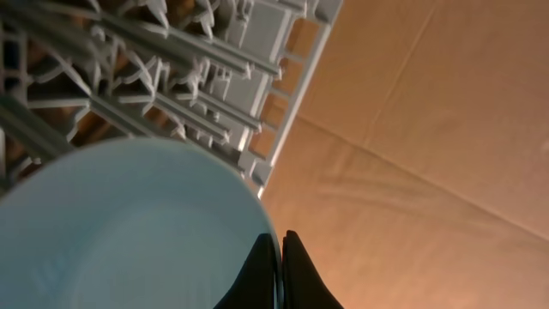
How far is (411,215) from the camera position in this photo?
1.379 feet

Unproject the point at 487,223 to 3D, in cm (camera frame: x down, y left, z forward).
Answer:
(9.6, -29.6, 37.8)

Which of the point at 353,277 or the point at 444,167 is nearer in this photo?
the point at 444,167

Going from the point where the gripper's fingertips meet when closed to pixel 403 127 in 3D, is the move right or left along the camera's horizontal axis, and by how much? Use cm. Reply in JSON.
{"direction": "right", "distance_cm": 19.1}

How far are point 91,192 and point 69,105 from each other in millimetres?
83

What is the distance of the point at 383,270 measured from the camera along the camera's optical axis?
0.457m

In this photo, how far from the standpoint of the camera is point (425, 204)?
0.408 metres

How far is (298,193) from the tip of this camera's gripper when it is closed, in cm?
40.8

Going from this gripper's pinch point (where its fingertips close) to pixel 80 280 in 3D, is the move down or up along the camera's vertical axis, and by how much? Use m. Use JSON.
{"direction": "down", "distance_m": 0.024}

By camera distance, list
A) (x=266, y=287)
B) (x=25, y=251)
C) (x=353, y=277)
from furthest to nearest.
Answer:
(x=353, y=277), (x=25, y=251), (x=266, y=287)

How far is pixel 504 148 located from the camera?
1.160 ft

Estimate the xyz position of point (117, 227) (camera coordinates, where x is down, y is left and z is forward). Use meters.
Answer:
(0.036, 0.076, 0.136)

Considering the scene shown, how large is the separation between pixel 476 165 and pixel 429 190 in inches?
2.68

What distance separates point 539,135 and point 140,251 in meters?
0.445

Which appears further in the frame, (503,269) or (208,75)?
(503,269)

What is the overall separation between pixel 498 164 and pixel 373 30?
24.5 centimetres

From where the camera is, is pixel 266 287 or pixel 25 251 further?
pixel 25 251

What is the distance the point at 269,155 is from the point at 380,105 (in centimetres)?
20.2

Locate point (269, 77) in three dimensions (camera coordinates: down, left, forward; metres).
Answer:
(-0.079, 0.002, 0.290)

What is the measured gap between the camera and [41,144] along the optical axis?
136mm

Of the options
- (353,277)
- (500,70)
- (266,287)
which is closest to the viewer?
(266,287)

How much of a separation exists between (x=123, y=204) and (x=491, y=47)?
43.1 cm

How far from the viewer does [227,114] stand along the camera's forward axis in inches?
10.48

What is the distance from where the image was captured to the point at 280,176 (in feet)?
1.663

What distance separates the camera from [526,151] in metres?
0.345

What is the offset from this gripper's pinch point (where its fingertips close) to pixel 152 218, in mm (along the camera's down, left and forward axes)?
(-2, 60, 44)

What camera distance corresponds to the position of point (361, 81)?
1.360 ft
